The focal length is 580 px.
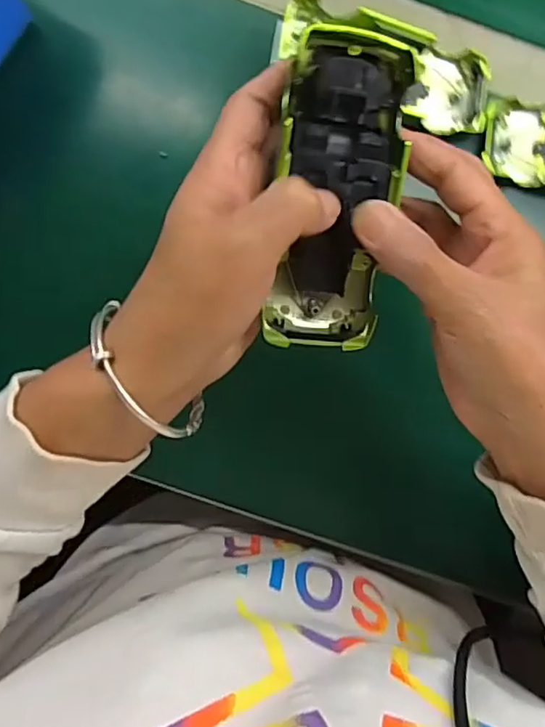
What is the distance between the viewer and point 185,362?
224mm

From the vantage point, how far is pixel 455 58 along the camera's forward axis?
330 millimetres

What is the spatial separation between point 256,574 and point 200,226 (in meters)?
0.189

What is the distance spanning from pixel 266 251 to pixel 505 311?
0.095m

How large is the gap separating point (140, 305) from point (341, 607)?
0.198 metres

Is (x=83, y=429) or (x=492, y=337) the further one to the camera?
(x=83, y=429)

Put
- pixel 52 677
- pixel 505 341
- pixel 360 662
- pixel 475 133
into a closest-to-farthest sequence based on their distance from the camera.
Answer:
pixel 505 341 → pixel 52 677 → pixel 360 662 → pixel 475 133

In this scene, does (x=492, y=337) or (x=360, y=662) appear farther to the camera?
(x=360, y=662)

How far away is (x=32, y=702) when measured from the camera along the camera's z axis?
8.97 inches

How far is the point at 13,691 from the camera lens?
9.20 inches

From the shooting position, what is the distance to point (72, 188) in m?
0.425

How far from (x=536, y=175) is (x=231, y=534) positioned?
0.293 metres

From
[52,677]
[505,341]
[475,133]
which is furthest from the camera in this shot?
[475,133]

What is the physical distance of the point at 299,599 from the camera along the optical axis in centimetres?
31.8

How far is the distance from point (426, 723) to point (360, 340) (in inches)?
5.82

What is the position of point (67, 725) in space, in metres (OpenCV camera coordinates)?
(-0.065, 0.115, 0.221)

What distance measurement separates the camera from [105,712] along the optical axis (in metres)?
0.226

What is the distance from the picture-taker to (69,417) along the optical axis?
0.242 meters

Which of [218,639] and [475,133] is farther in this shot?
[475,133]

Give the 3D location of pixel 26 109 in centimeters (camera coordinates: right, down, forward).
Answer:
(-15.9, -16.8, 37.7)

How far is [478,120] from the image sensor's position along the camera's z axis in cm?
33.2

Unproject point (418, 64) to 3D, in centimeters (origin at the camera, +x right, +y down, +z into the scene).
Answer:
(9.3, -19.1, 33.7)

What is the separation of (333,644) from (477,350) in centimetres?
14.7
